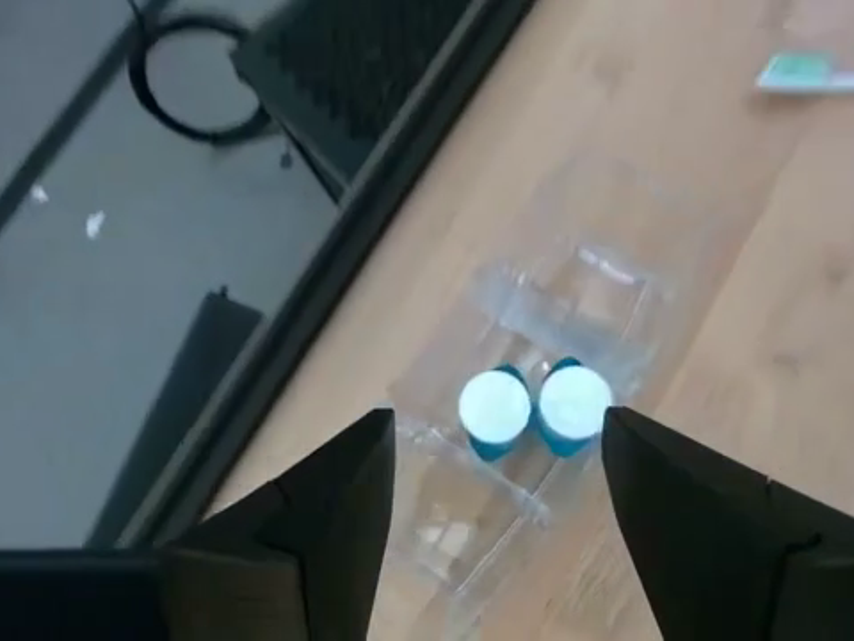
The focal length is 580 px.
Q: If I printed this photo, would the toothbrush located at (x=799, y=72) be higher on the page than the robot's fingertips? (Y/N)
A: Y.
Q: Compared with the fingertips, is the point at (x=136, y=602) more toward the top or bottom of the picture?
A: Bottom.
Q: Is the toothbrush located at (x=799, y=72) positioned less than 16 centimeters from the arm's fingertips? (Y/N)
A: N.
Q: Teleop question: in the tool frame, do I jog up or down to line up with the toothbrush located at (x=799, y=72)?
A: Up.
